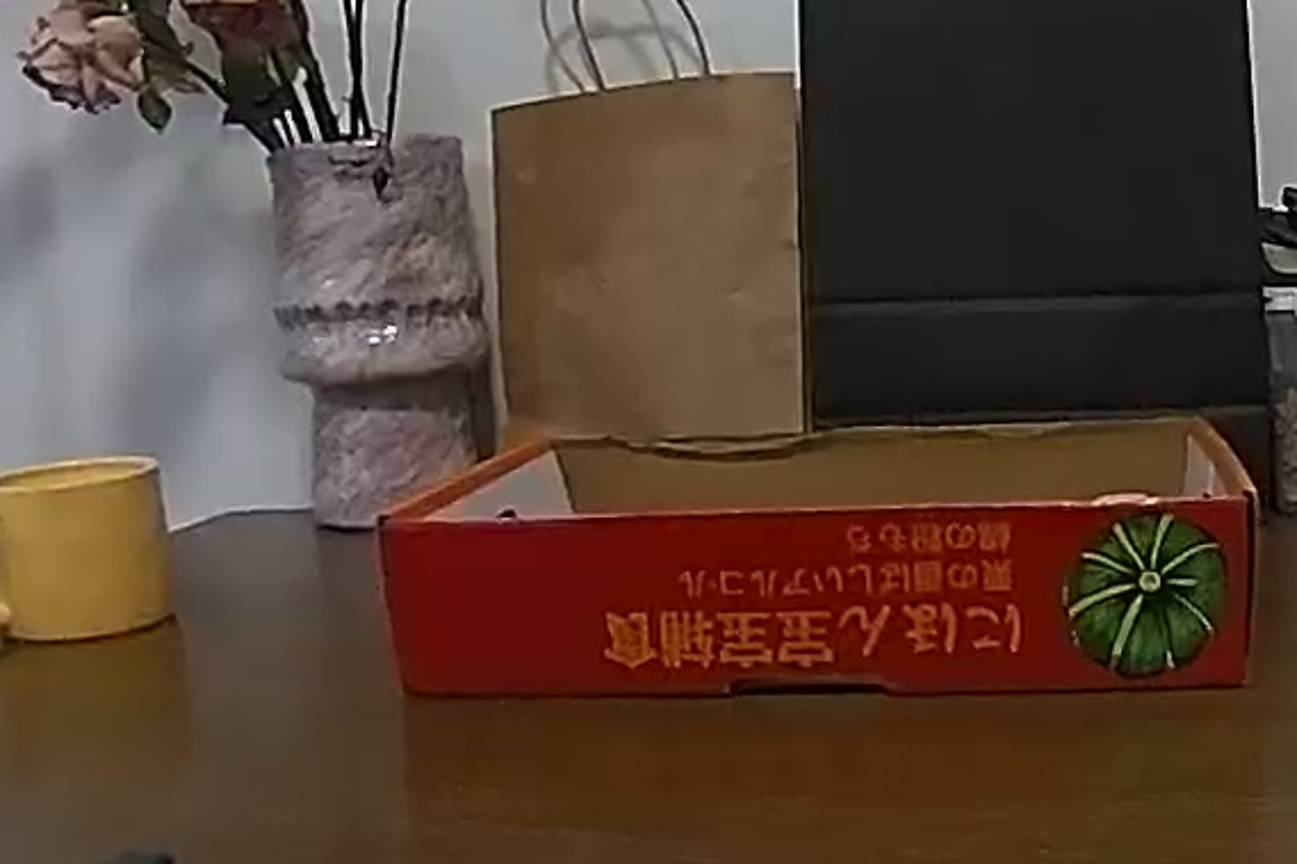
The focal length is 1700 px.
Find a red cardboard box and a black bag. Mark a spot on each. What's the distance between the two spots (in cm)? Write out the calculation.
Red cardboard box: at (1029, 550), depth: about 60.0 cm
Black bag: at (1029, 158), depth: about 91.0 cm
Gap in the image plane: about 20.5 cm
Depth gap = 91.0 - 60.0 = 31.0 cm
Straight-line distance = sqrt(gap in the image plane^2 + depth gap^2) = sqrt(20.5^2 + 31.0^2) = 37.2 cm
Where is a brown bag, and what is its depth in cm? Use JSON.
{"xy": [637, 199], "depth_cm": 101.8}
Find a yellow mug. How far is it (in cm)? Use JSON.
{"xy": [78, 559], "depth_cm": 76.6}
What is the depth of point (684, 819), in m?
0.505
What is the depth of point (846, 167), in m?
0.938
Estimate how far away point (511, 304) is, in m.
1.063
